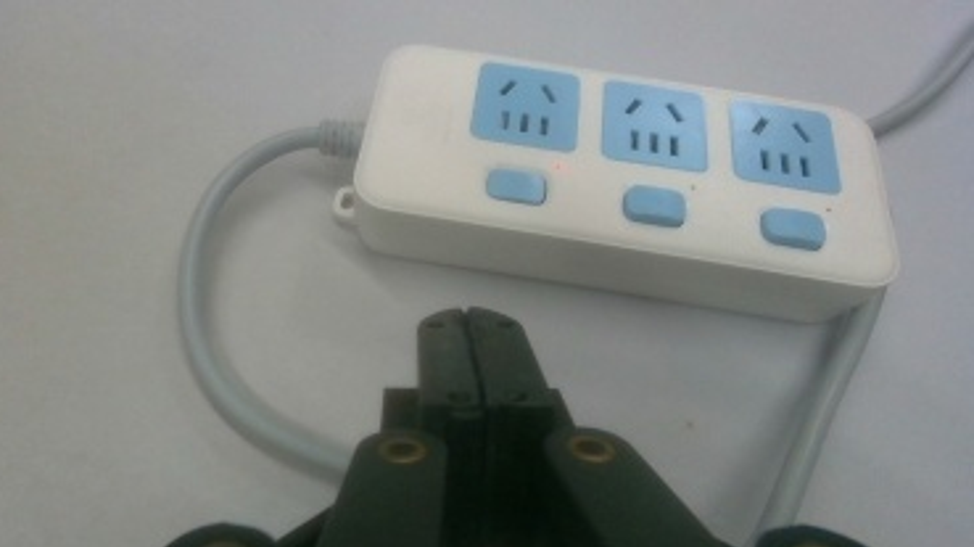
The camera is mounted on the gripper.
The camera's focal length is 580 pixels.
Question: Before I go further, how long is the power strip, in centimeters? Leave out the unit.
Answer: 16.4

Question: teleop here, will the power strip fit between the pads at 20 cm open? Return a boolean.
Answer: True

